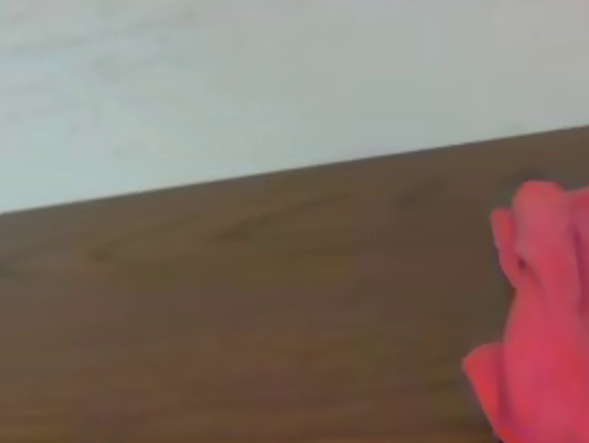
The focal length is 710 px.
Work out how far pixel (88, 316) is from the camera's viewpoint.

About 0.481 m.

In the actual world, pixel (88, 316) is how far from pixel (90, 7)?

About 0.245 m.

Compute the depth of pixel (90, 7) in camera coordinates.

About 0.569 m.

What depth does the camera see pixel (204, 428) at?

About 0.361 m.

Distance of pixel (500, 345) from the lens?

About 0.321 m.

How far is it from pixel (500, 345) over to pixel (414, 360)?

About 0.063 m.

